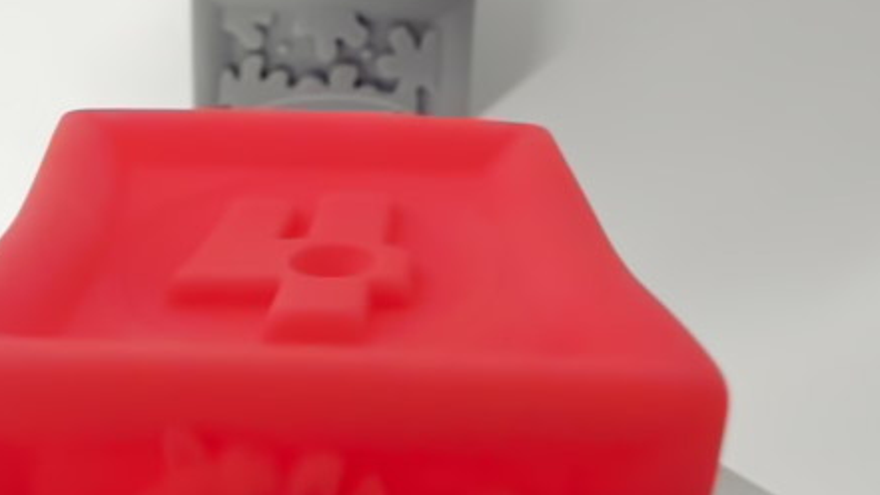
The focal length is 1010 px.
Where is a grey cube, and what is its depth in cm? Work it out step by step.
Pixel: (300, 24)
Edges: (194, 20), (471, 31)
Size in pixels = √((471 - 194)² + (31 - 20)²) = 277 px
Real size ≈ 5.4 cm
Distance from the camera = focal length · real size / size in pixels = 1010 · 5.4 / 277 = 19.7 cm
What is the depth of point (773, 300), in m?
0.27
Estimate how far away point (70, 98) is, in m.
0.25
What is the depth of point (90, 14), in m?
0.25
